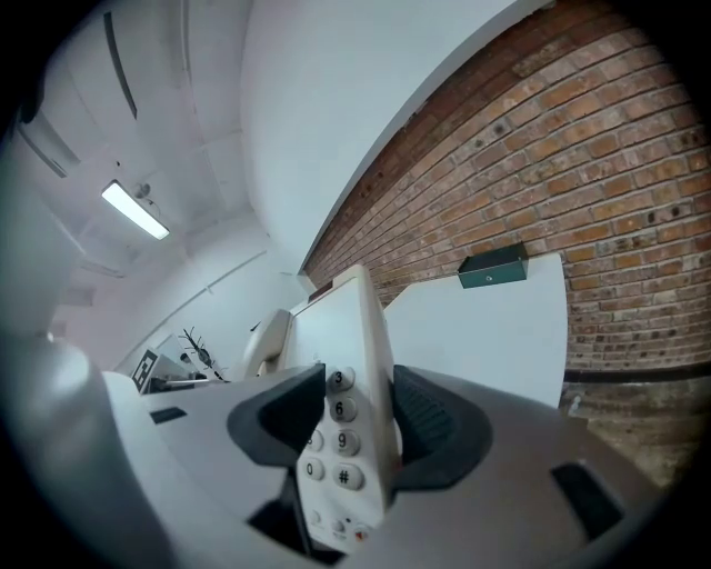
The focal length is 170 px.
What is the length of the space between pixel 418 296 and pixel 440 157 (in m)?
0.646

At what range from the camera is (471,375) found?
0.998 ft

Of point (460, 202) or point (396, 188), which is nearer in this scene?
point (460, 202)

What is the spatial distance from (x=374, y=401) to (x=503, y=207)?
2.353ft

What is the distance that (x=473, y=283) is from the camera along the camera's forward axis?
573 millimetres

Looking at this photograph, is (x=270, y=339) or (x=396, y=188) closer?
(x=270, y=339)

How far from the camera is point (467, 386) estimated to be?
0.067 metres

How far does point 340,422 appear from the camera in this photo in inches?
3.74

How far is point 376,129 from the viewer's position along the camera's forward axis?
1.637 feet

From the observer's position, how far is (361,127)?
20.81 inches

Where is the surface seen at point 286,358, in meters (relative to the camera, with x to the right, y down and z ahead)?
(-0.072, 0.075, 0.154)

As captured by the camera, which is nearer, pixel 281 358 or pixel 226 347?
pixel 281 358

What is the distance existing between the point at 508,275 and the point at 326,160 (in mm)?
989

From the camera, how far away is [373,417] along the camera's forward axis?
0.086 m

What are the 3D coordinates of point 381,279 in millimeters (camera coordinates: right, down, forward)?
(193, -33, 1309)

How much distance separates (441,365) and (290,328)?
39.9 cm

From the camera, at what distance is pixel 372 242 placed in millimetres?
1139

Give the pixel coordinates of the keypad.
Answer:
[334, 446]
